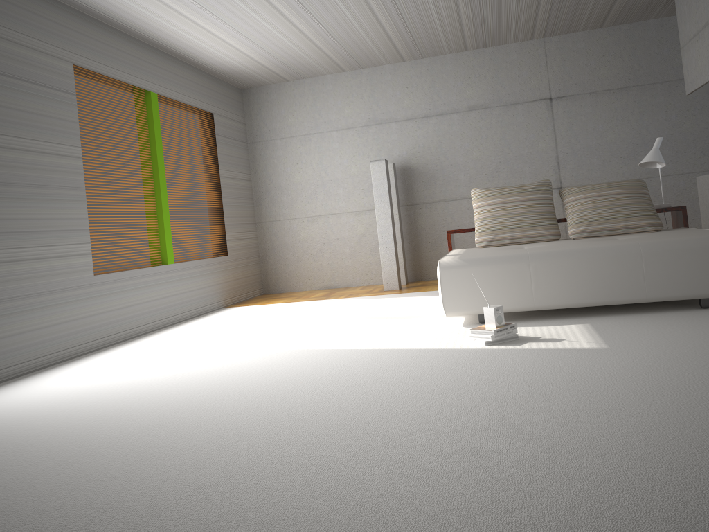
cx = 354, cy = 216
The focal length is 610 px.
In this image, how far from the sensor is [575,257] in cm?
446

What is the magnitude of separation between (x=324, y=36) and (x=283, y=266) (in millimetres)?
3551

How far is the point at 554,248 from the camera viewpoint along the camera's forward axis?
184 inches

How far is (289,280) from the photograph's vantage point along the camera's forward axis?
9.18 m

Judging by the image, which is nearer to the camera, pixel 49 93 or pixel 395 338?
pixel 395 338

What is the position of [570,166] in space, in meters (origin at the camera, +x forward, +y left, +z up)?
(8.25, -2.92, 0.68)

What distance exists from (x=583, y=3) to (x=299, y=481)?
6.66 m

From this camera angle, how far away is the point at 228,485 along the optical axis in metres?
2.09

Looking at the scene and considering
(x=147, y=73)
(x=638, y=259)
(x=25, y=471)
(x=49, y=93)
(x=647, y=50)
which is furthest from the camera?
(x=647, y=50)

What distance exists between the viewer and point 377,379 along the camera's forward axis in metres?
3.34

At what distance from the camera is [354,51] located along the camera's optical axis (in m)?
8.01

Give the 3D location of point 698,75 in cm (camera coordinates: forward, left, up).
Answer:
(661, -372, 153)

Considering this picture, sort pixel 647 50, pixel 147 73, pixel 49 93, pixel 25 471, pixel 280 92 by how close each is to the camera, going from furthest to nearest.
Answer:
1. pixel 280 92
2. pixel 647 50
3. pixel 147 73
4. pixel 49 93
5. pixel 25 471

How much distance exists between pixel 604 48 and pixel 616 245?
184 inches

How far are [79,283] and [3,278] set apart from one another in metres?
0.82

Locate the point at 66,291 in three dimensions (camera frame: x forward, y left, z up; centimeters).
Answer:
(515, 243, -63)

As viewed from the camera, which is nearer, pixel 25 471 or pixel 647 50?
pixel 25 471

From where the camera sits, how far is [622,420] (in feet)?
7.58

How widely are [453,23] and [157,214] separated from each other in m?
4.10

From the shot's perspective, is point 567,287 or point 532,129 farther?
point 532,129

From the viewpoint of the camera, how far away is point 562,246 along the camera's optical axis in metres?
4.74

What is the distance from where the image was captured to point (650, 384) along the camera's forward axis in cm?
271

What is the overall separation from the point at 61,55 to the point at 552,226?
4.71 metres
